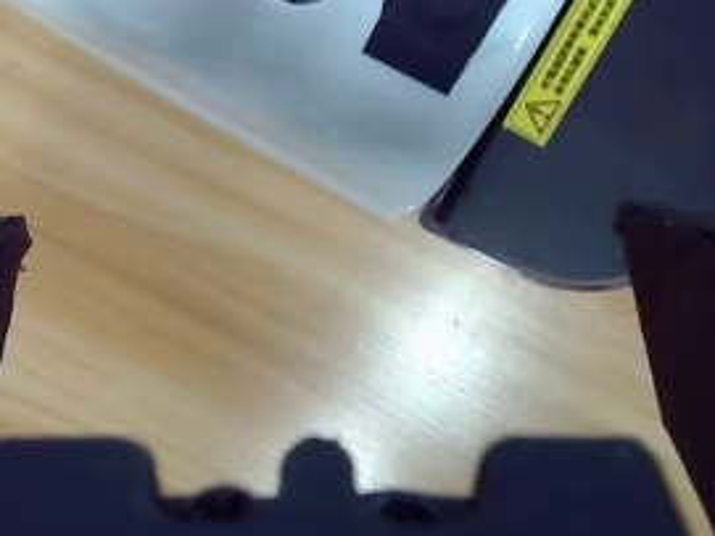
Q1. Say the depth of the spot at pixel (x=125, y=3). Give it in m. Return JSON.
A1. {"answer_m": 0.166}

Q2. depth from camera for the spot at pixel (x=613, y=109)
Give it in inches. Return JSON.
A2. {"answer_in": 8.1}

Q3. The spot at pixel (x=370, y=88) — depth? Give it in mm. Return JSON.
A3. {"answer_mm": 160}

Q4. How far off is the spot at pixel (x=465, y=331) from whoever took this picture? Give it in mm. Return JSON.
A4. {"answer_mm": 384}

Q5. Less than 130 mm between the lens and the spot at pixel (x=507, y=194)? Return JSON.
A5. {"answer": false}

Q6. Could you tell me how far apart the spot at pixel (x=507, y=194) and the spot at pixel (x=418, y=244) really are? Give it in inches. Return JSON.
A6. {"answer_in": 6.7}

